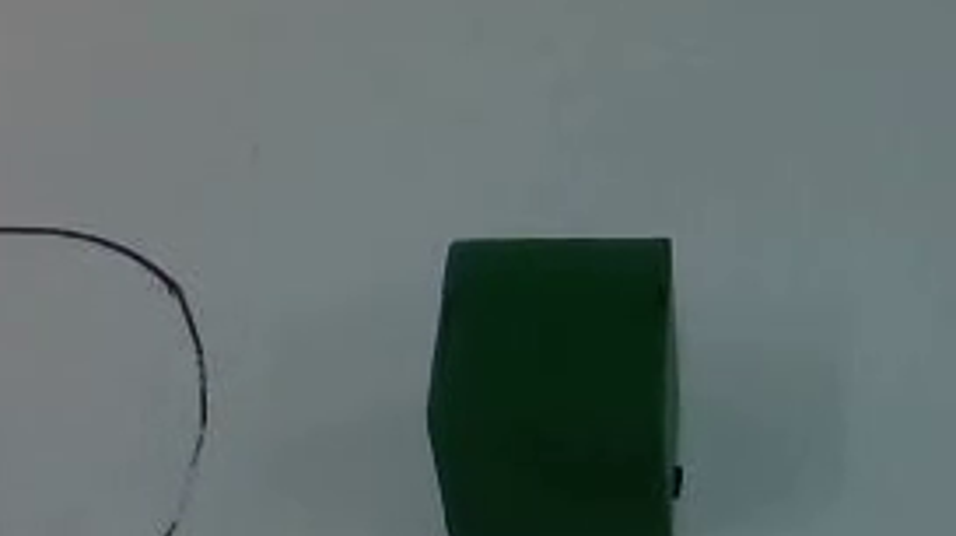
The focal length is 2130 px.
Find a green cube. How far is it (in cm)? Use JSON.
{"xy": [558, 341], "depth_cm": 44.7}
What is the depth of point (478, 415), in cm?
43.7
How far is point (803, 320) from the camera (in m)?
0.517
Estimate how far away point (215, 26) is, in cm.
60.0
